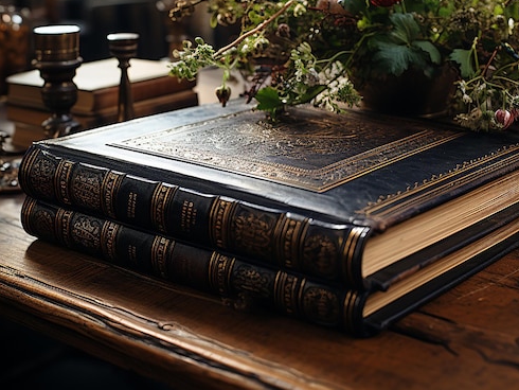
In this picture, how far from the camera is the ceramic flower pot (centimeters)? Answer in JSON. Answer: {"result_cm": 115.7}
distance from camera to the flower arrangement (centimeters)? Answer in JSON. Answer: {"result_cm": 113.8}
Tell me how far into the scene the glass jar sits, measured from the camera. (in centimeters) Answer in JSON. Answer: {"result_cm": 167.4}
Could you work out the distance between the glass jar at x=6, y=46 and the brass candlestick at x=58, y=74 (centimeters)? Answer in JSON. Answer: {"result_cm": 49.2}
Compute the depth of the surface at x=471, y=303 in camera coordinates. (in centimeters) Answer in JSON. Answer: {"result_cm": 95.4}
